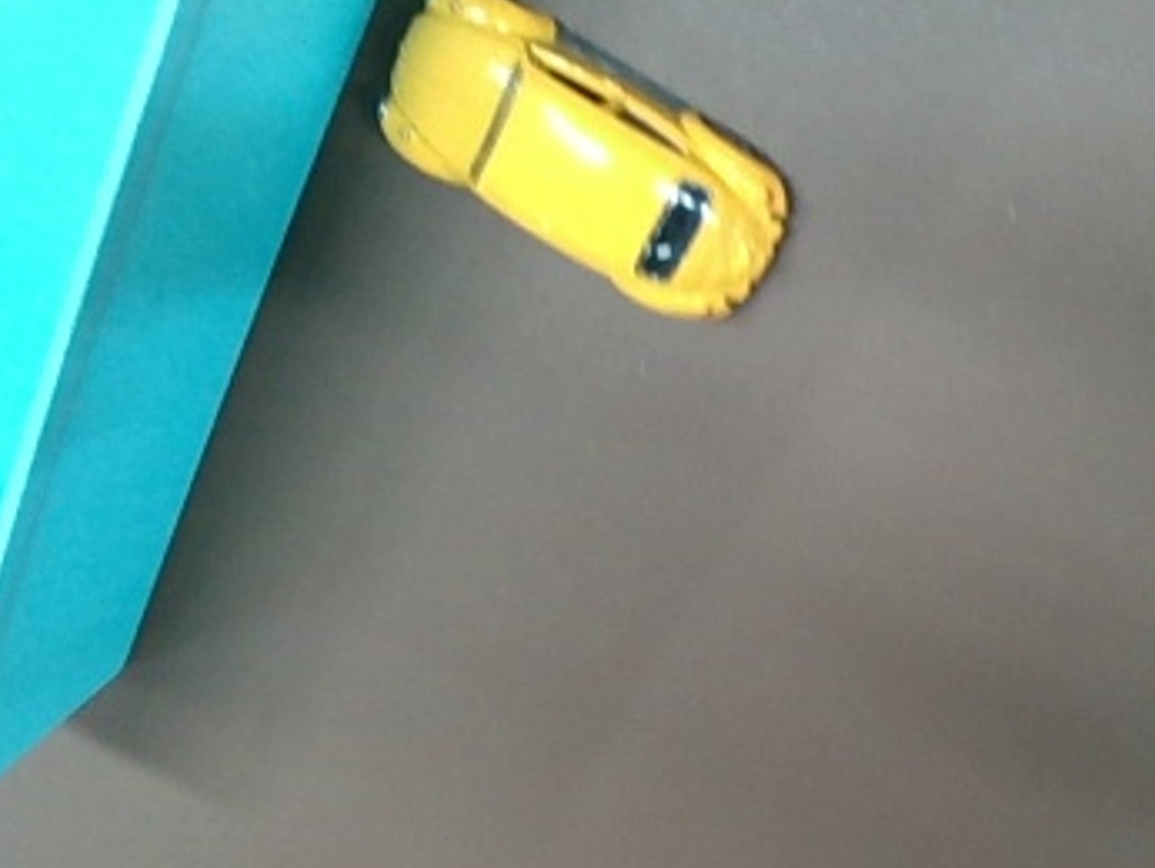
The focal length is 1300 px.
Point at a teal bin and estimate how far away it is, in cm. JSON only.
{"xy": [25, 48], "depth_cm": 35.8}
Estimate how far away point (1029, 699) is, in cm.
37.6
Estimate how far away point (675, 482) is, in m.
0.372
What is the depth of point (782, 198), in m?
0.331
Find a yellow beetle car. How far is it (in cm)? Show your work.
Location: (509, 108)
Edge pixels: (401, 42), (770, 265)
Size in pixels = √((770 - 401)² + (265 - 42)²) = 431 px
True size ≈ 10.6 cm
Distance = focal length × true size / size in pixels = 1300 × 10.6 / 431 = 32.0 cm
